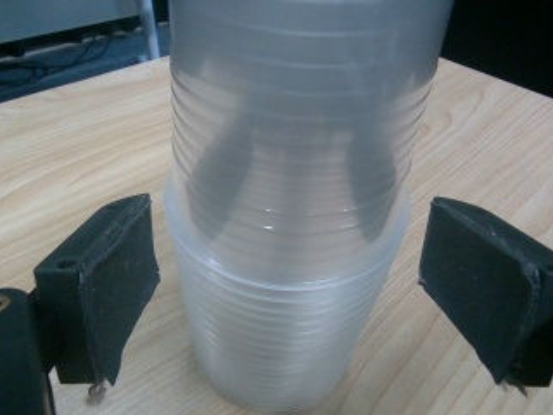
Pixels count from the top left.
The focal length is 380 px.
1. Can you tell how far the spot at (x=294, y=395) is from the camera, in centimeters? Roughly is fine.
14 cm from the camera.
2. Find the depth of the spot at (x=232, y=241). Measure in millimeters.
Around 88 mm.
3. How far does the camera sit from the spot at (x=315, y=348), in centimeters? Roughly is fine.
It's about 11 cm away.
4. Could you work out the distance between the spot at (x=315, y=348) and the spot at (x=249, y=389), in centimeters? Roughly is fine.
Close to 4 cm.
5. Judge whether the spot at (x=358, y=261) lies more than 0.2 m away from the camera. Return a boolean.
False
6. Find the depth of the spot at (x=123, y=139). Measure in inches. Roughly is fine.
Close to 11 in.
